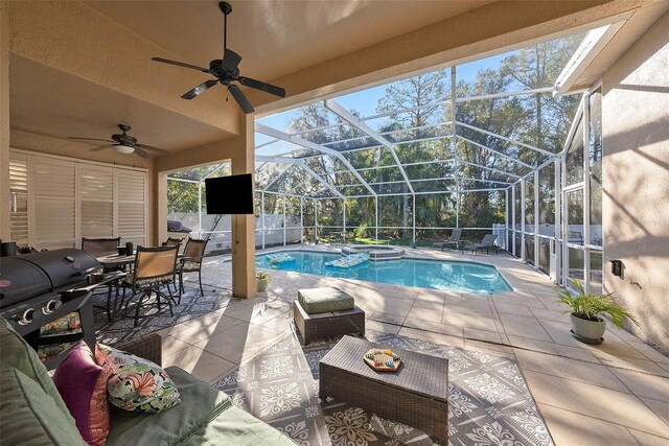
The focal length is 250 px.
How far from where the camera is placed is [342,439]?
1.62 metres

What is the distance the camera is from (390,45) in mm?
3045

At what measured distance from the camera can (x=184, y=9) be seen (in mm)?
2648

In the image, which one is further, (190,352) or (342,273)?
(342,273)

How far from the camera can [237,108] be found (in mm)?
4512

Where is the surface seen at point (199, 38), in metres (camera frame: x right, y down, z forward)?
(-1.66, -2.27, 3.04)

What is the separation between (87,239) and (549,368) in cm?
724

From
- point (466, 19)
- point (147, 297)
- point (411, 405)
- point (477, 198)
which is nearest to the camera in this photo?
point (411, 405)

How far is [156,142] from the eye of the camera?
529 cm

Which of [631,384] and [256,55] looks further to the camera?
[256,55]

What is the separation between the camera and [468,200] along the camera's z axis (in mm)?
11461

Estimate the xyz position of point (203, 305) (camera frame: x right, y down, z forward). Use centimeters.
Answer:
(-216, 136, 410)

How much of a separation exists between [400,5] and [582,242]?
459 centimetres

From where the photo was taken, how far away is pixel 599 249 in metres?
3.65

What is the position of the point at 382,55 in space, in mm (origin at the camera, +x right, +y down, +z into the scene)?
(591, -2077, 3088)

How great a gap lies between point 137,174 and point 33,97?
322cm

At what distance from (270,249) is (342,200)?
197 inches

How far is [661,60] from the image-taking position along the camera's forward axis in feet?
8.46

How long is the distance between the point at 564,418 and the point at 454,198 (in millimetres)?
11183

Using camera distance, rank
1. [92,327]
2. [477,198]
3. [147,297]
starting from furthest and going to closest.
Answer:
[477,198], [147,297], [92,327]

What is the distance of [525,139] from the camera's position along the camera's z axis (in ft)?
20.0

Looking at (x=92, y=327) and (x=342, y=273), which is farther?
(x=342, y=273)

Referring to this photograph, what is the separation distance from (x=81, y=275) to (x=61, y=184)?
4.34 meters
